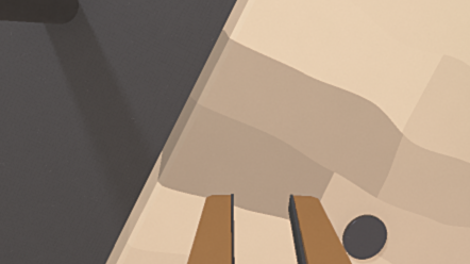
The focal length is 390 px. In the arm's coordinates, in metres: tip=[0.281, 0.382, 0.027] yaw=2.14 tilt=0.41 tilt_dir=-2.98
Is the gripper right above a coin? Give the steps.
Coin: pixel (365, 236)
Spot straight below the gripper: (229, 147)
Error right in the image: about 0.061 m
Error up in the image: about -0.042 m
Image right, in the arm's axes = (cos(yaw), sin(yaw)) = (cos(2.14), sin(2.14)) = (-0.539, 0.842)
Image up, in the arm's axes = (-sin(yaw), cos(yaw)) = (-0.842, -0.539)
Move = error right * image right + error up * image up = 0.061 * (-0.539, 0.842) + (-0.042) * (-0.842, -0.539) = (0.002, 0.074) m
Goal = tip + move = (0.281, 0.382) + (0.002, 0.074) = (0.283, 0.456) m
Distance to move = sqrt(0.002^2 + 0.074^2) = 0.074 m
Lined up (within 0.02 m)? 0.074 >= 0.02, so no
